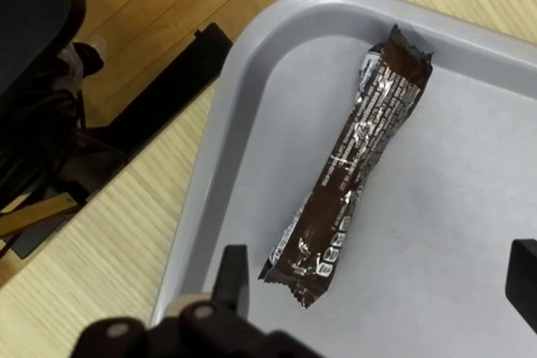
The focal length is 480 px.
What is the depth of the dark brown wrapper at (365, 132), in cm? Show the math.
Actual span ≈ 13.0 cm
Edges: (289, 288), (409, 43)
Span in the image = sqrt((409 - 289)^2 + (288 - 43)^2) = 273 px
Distance = focal length * actual span / span in the image = 480 * 13.0 / 273 = 22.9 cm
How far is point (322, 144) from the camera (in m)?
0.253
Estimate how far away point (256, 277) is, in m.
0.270
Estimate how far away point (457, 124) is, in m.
0.246
